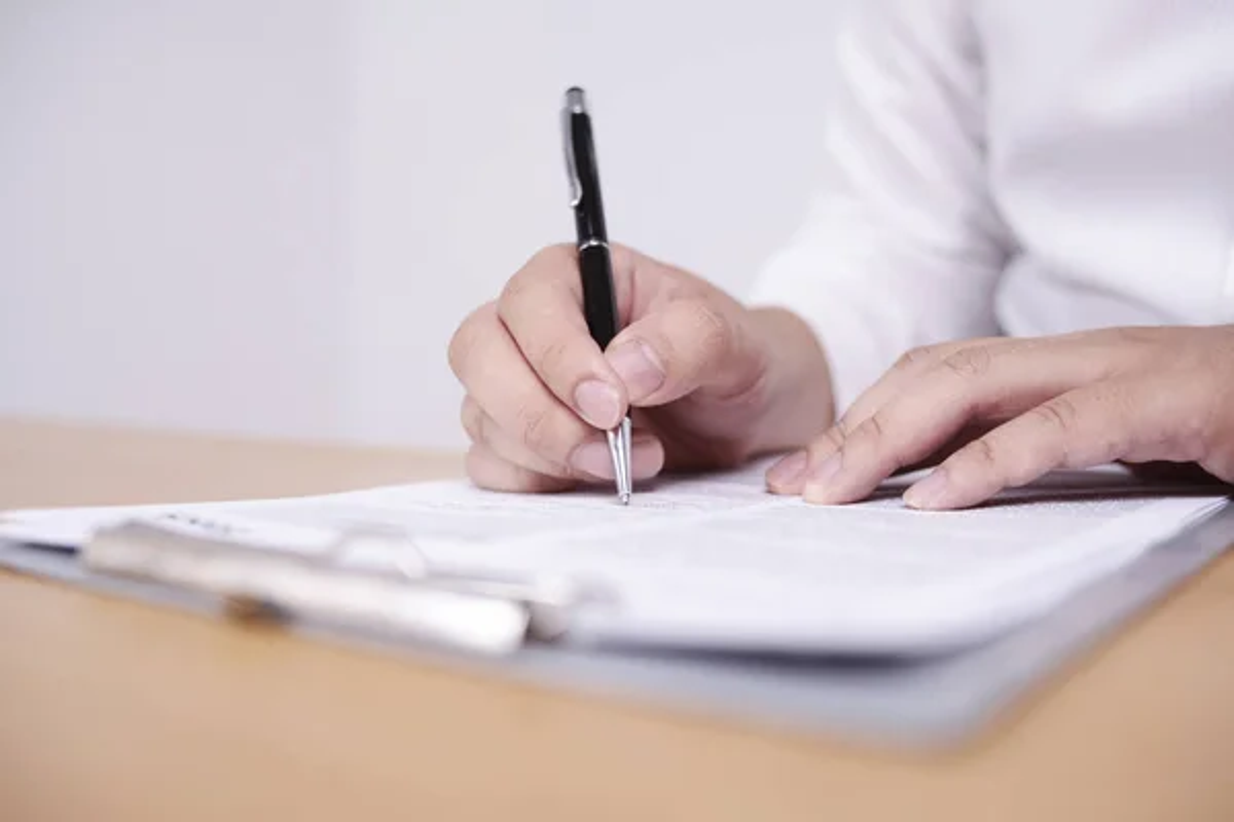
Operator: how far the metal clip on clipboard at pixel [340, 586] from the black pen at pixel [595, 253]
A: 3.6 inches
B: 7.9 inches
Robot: B
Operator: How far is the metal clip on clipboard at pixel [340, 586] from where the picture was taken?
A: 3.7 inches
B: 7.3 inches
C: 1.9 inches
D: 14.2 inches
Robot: D
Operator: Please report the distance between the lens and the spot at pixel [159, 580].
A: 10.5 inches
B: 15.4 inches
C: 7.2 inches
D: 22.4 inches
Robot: B
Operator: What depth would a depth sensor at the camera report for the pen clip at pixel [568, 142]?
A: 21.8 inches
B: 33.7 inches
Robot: A
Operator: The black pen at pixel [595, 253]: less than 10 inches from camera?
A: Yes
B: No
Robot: B
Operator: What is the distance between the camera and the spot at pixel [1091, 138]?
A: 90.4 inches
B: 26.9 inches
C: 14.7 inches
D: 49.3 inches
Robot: B
